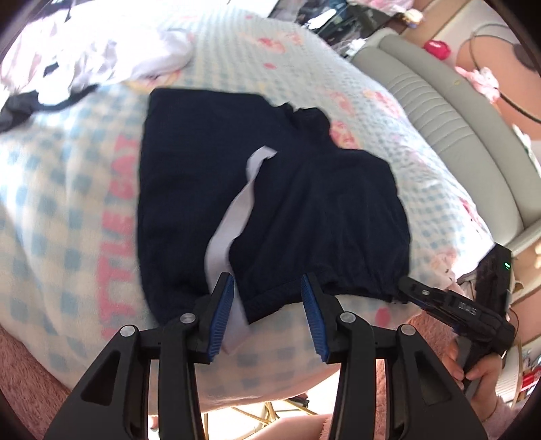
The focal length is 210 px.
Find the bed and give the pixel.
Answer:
[51, 210]

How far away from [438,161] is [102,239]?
883mm

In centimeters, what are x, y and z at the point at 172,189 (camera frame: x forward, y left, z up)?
(13.9, 6.7, 2.5)

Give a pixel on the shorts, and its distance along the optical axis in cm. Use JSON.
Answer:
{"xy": [189, 190], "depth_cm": 14.6}

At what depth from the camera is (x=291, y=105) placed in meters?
0.286

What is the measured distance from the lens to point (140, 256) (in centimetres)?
11.7

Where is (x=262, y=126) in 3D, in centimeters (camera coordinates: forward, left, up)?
(22.7, 0.4, 11.6)

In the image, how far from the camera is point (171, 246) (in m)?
0.124

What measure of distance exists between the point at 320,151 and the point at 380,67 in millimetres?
1220

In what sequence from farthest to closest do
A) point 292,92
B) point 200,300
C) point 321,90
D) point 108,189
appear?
point 321,90 → point 292,92 → point 108,189 → point 200,300

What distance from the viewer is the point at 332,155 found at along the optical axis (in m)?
0.269

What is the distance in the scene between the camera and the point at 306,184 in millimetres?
205

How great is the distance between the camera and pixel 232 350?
120mm

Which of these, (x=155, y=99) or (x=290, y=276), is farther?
(x=155, y=99)

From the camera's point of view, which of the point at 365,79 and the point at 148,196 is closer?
the point at 148,196

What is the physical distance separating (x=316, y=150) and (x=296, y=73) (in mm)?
418

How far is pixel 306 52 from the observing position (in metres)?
0.691

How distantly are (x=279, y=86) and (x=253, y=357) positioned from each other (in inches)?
17.45

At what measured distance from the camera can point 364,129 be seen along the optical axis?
0.513 m
